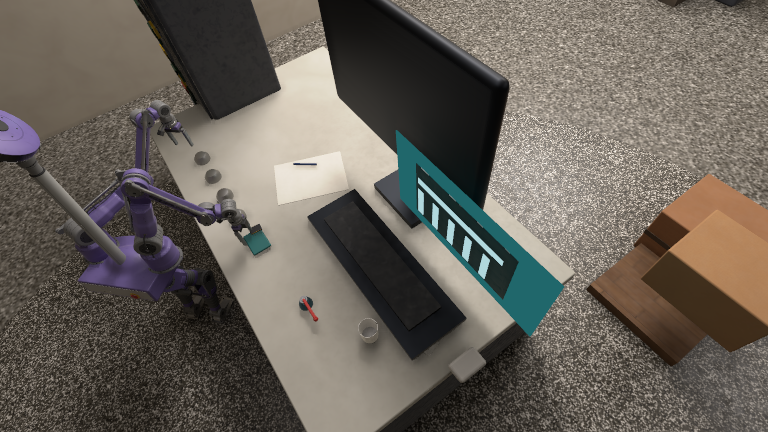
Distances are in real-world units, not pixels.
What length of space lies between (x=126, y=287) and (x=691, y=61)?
4.84 m

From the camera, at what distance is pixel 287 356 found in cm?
179.6

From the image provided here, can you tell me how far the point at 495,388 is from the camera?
93.86 inches

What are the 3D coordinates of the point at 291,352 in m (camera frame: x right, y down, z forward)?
(-0.405, 0.597, 1.804)

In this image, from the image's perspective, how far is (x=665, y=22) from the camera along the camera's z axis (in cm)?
421.5

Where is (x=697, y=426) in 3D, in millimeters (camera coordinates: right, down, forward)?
(1677, 1126, 2204)

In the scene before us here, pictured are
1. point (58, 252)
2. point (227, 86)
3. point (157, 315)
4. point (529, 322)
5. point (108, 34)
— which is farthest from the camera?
point (108, 34)

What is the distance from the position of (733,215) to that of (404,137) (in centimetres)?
215.3

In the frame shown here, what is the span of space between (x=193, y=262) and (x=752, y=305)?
324.5 centimetres

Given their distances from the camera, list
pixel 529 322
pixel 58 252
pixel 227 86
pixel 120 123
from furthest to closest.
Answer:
pixel 120 123, pixel 58 252, pixel 227 86, pixel 529 322

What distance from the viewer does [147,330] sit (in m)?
2.74

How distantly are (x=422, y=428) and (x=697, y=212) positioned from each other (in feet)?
6.74

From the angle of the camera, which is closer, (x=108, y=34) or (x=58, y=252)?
(x=58, y=252)

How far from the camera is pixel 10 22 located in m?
3.21

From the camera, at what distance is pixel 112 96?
399.6cm

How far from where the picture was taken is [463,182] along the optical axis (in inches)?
58.41

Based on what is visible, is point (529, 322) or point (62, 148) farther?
point (62, 148)

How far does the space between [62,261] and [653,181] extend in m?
4.50

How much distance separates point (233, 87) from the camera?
8.576ft

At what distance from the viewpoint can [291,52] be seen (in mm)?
4402

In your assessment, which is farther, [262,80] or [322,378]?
[262,80]

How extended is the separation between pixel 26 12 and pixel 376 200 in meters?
3.30

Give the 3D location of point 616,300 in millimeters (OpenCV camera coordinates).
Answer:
(1434, 521, 2542)
